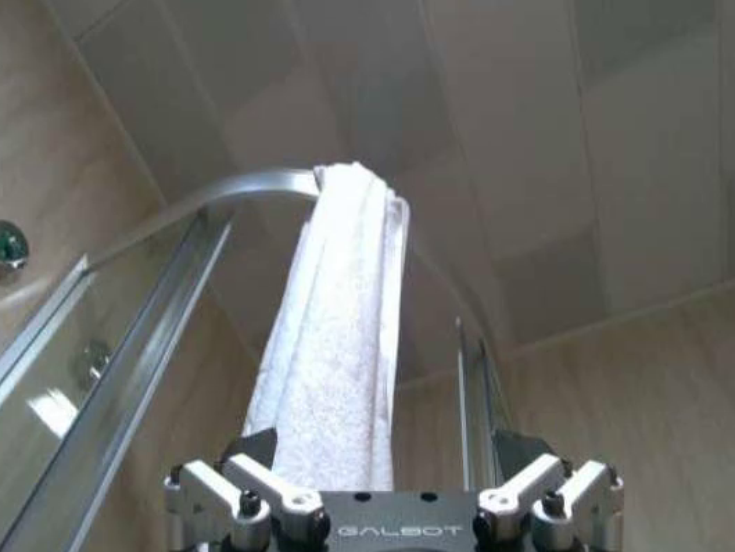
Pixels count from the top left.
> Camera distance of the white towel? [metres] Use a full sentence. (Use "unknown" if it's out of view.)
The camera is separated from the white towel by 0.517 m.
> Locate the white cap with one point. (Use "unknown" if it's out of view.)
unknown
